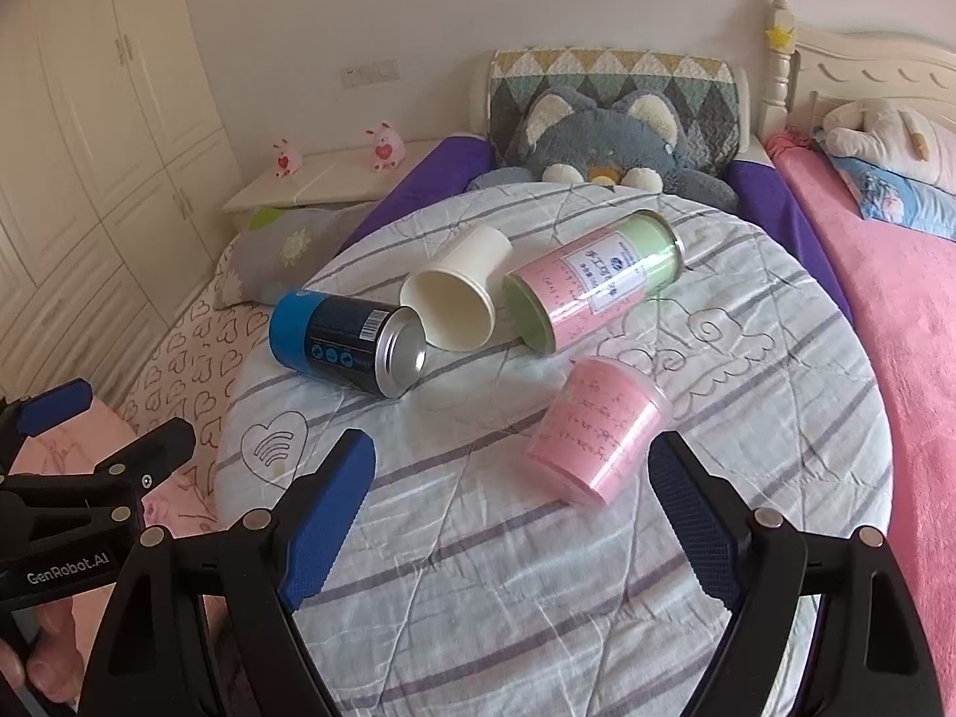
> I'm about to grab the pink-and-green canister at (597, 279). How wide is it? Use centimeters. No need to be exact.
6 cm
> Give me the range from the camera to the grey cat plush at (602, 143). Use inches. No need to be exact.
Looks like 33 in.
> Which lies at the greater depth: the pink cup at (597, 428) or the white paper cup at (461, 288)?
the white paper cup
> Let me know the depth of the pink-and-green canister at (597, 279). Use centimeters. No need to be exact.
The pink-and-green canister at (597, 279) sits about 27 cm away.
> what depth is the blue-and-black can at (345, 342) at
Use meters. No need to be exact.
Close to 0.26 m.
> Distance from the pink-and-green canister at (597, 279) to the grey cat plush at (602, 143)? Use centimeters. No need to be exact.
Estimated: 71 cm.
